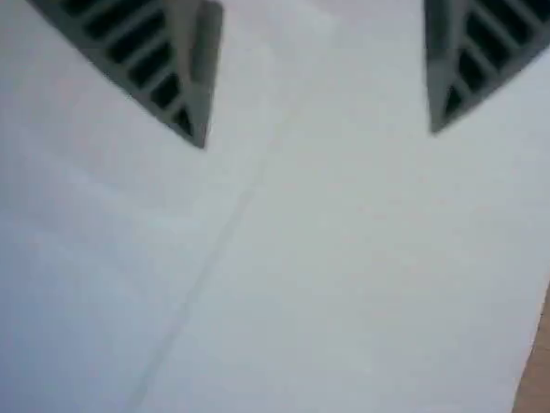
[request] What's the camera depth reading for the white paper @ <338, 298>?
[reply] The camera is 0.221 m from the white paper @ <338, 298>.
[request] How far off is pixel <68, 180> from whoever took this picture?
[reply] About 0.237 m from the camera.
